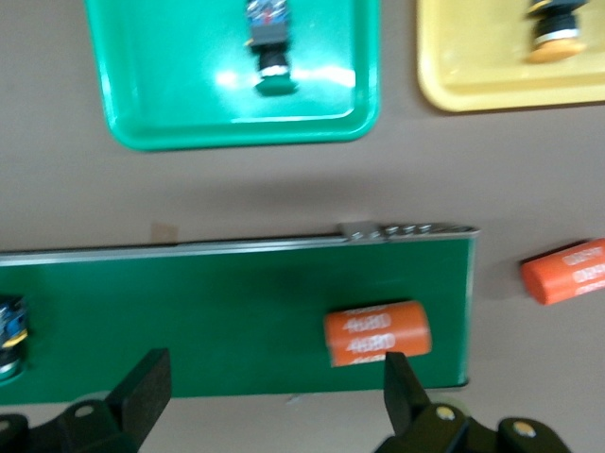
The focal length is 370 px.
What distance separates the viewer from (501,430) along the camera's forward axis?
97 mm

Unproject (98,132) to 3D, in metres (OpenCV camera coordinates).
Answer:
(-0.207, -0.096, 0.364)

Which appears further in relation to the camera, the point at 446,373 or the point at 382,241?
the point at 446,373

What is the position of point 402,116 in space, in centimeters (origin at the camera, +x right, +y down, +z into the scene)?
(9.4, -10.8, 35.4)

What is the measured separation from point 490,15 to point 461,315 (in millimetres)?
276

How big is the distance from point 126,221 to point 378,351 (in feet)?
0.942

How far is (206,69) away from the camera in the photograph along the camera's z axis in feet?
1.135

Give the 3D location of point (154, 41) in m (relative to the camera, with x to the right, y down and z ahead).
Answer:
(-0.141, -0.176, 0.340)

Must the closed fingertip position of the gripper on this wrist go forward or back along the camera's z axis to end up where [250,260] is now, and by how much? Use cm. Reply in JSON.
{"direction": "forward", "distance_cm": 15.8}

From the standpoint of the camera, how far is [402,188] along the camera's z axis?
0.372m

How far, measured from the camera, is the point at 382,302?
0.333 m

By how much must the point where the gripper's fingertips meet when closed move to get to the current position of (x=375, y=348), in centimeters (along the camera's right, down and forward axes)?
(7.2, 4.4, 15.1)

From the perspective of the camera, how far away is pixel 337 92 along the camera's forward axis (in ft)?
1.143

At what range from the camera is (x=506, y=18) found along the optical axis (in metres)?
0.330

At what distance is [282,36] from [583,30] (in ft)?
0.905

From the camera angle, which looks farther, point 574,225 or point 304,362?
point 574,225

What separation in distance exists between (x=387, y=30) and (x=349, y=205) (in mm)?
167

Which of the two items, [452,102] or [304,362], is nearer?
[452,102]

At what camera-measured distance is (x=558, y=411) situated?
1.434ft

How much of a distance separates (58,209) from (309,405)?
1.185 ft

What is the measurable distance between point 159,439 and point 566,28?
2.020ft

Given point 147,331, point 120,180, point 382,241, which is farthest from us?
point 120,180

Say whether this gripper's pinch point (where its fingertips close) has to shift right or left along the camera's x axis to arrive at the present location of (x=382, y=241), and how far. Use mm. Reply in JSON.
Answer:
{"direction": "right", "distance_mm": 78}

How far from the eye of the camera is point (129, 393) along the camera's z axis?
0.382 feet

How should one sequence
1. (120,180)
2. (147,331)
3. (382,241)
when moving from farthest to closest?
(120,180), (147,331), (382,241)

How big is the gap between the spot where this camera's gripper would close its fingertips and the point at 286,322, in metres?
0.176

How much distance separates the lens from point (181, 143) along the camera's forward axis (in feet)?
1.120
